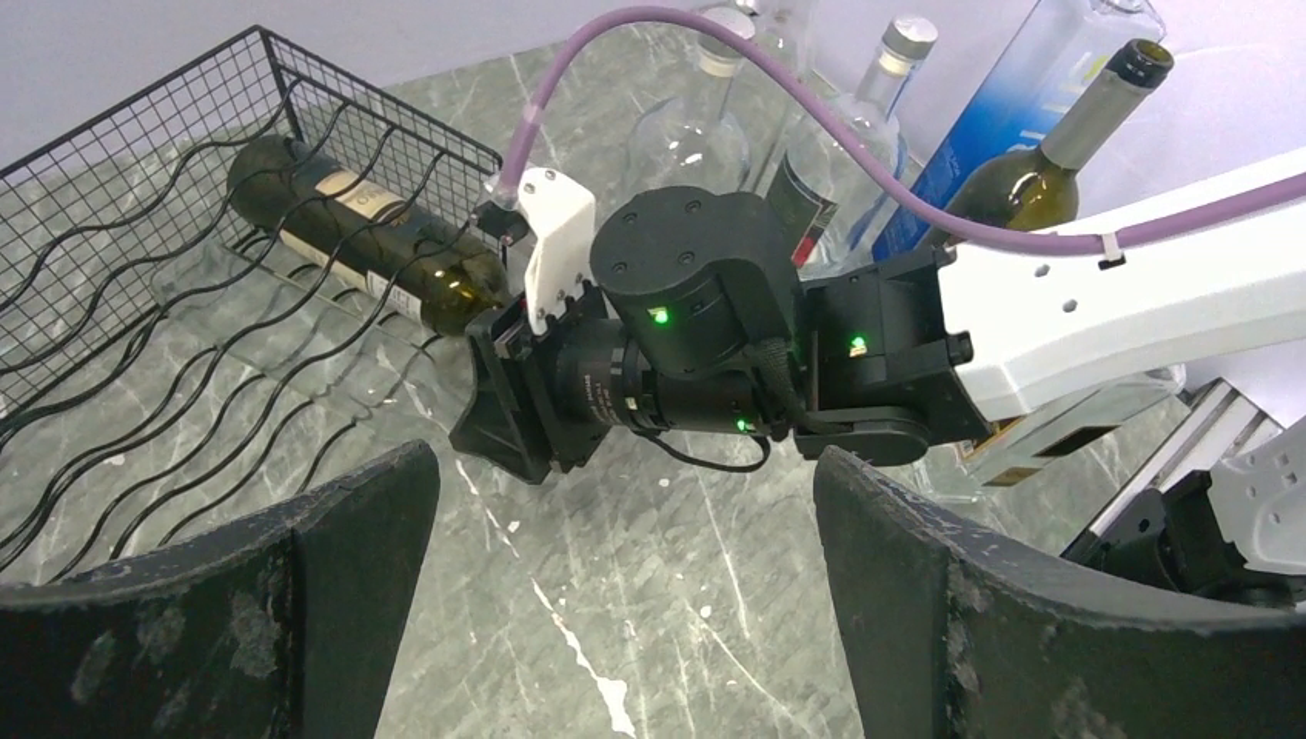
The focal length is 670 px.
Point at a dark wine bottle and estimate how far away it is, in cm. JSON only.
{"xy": [362, 231], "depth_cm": 46.1}
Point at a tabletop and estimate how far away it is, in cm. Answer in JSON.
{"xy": [647, 616], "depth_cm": 43.9}
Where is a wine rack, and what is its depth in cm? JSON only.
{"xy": [123, 308], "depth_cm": 47.9}
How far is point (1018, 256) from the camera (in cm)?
25.6
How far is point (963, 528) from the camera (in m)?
0.095
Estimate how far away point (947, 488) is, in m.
0.523
